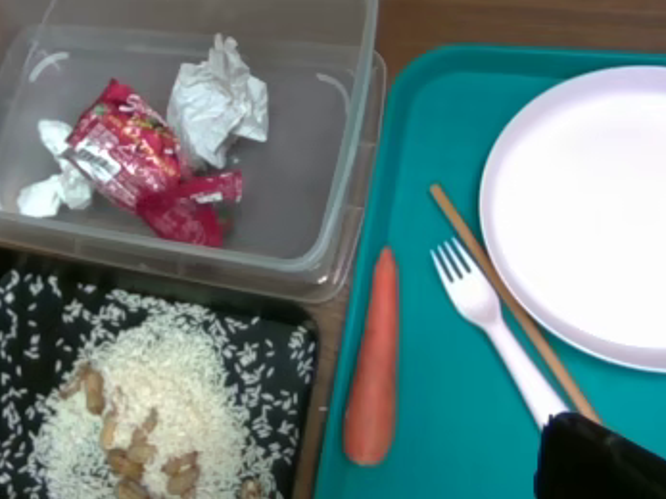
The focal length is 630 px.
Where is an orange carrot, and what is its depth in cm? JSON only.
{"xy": [371, 396], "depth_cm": 36.3}
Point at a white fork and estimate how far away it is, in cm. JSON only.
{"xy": [469, 290], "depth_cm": 38.2}
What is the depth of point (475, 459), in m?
0.360
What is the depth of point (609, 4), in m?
0.425
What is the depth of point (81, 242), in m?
0.448
